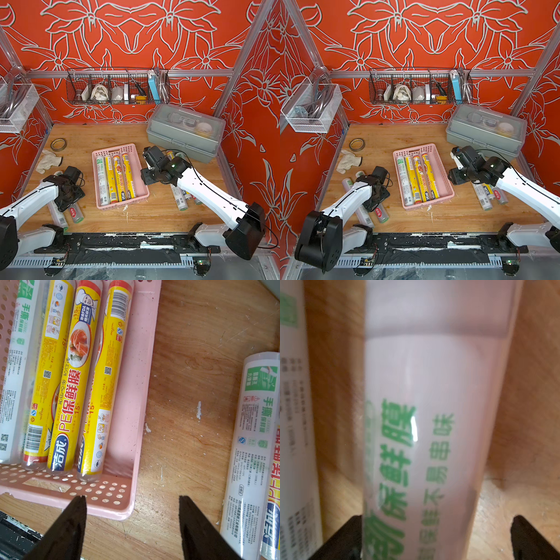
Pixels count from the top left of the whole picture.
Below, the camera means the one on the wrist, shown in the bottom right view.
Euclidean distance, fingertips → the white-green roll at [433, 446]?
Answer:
6.2cm.
